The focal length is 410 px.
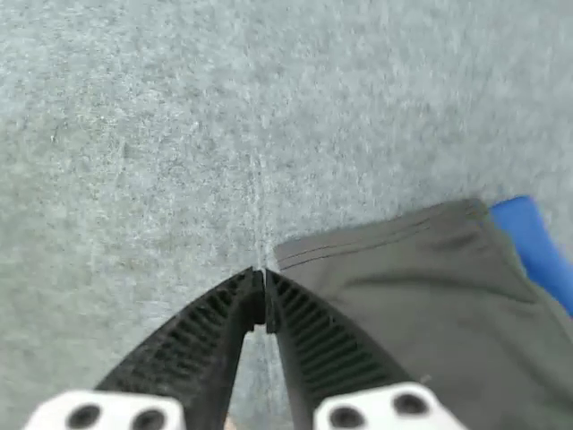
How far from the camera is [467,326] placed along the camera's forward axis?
281mm

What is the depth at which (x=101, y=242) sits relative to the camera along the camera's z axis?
301 mm

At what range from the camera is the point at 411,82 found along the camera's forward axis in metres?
0.331

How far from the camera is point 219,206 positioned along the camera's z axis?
0.311 m

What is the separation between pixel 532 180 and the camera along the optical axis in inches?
12.94

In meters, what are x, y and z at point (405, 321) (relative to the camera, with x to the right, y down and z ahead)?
(0.086, 0.078, 0.283)

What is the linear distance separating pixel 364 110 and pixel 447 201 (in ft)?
0.318

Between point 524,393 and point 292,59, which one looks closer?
point 524,393

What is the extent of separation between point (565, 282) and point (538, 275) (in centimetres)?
2.1

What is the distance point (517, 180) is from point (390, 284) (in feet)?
0.462

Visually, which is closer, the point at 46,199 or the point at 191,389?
the point at 191,389

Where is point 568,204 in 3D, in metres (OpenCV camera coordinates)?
(0.232, -0.003, 0.329)

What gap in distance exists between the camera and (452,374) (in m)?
0.272

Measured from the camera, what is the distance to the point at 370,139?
1.063ft

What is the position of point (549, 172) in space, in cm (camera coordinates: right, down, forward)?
(21.7, -2.9, 33.0)

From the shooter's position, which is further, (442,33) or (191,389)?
(442,33)

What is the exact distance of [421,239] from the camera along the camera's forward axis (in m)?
0.301

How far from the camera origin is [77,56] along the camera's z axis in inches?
12.36

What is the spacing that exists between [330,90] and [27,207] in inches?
9.70

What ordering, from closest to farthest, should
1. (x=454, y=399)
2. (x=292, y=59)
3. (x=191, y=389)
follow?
1. (x=191, y=389)
2. (x=454, y=399)
3. (x=292, y=59)

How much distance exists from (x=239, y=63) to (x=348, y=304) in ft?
0.665

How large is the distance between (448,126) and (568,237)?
13.1 centimetres

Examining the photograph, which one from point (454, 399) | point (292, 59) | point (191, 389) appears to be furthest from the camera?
point (292, 59)
